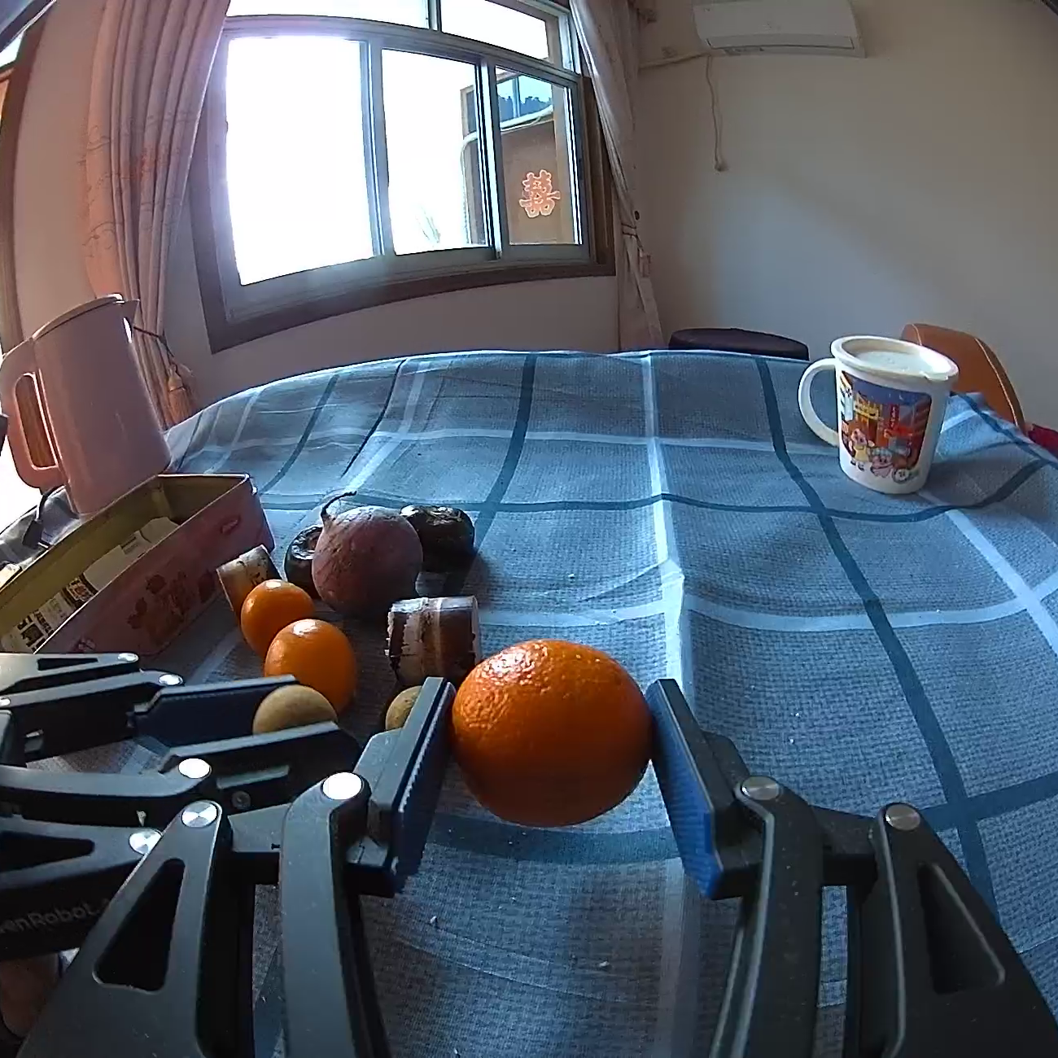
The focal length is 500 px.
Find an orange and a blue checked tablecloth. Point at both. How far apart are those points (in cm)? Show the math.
Orange: pixel (552, 731), depth ≈ 9.4 cm
Blue checked tablecloth: pixel (827, 619), depth ≈ 19.8 cm
Difference in the image plane ≈ 12.4 cm
Depth difference = 19.8 - 9.4 = 10.4 cm
Distance = √(difference in the image plane² + depth difference²) = √(12.4² + 10.4²) = 16.2 cm
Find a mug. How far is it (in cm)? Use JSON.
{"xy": [880, 424], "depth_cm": 26.9}
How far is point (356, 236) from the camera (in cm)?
122.4
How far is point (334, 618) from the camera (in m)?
0.217
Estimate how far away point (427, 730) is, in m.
0.096
